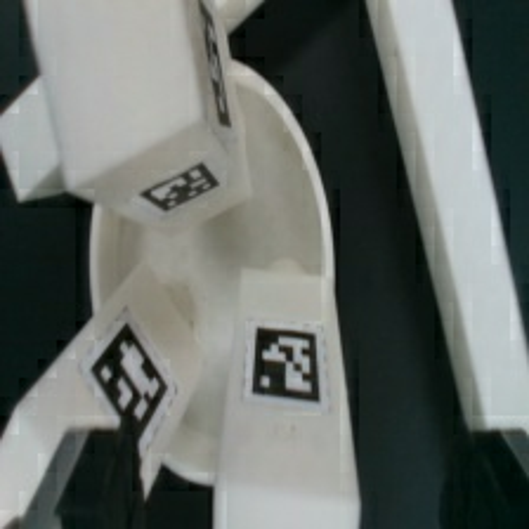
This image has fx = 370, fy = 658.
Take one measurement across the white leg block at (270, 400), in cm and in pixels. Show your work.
Real span: about 3.3 cm
Opposite edges: (227, 400), (345, 400)
Apparent span = 345 - 227 = 118 px
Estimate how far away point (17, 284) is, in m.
0.19
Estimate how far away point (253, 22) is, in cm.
17.0
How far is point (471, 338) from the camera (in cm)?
14.8
